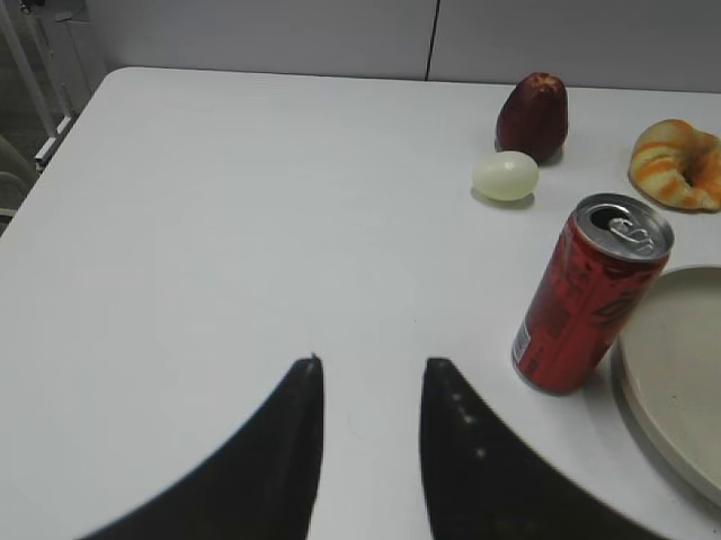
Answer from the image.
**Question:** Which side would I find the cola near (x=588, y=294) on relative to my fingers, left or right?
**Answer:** For the cola near (x=588, y=294), it's right.

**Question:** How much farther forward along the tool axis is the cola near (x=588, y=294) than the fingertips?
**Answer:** Around 6.9 in to go.

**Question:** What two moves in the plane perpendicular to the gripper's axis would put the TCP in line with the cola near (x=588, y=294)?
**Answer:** You'd move 4.7 in to the right and 2.1 in down.

